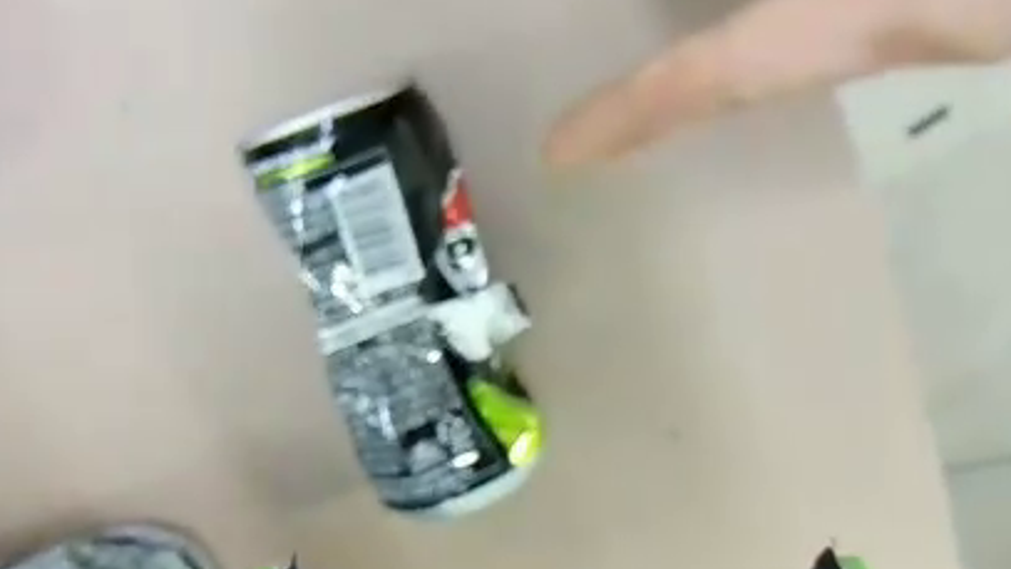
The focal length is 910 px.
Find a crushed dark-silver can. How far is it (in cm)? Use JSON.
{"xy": [393, 336], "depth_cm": 22.6}
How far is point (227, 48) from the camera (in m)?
0.241
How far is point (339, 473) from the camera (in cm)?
27.1
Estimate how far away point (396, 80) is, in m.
0.252
